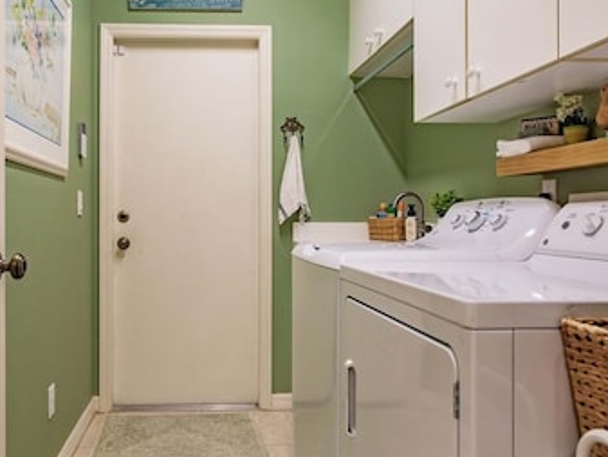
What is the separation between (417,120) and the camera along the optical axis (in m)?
2.04

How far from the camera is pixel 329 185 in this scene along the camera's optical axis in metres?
2.87

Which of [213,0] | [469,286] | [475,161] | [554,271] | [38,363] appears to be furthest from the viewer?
[213,0]

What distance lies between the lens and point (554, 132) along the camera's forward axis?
170 cm

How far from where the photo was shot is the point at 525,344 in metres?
0.81

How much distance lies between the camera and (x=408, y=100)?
2.94 meters

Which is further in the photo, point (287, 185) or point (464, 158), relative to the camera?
point (287, 185)

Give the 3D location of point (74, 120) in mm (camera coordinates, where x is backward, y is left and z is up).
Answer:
(-2244, 1079, 510)

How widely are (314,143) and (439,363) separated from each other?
2.09 m

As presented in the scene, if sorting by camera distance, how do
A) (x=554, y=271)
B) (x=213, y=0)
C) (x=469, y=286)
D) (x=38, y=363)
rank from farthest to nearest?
(x=213, y=0)
(x=38, y=363)
(x=554, y=271)
(x=469, y=286)

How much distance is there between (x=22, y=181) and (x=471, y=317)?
139 cm

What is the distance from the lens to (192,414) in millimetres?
2692

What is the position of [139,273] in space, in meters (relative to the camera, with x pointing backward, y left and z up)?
(-2.73, 0.92, -0.25)

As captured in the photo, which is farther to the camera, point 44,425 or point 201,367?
point 201,367

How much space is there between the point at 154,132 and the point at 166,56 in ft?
1.41

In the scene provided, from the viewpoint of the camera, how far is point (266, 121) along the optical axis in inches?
110

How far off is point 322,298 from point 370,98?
1666 millimetres

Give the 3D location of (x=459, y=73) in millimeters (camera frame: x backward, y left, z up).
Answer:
(-1703, -473, 492)

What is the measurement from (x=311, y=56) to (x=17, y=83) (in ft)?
5.71

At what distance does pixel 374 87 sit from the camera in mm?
2923

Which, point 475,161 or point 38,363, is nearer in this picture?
point 38,363

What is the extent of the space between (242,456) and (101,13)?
2.33m

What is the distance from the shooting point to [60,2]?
1926 mm
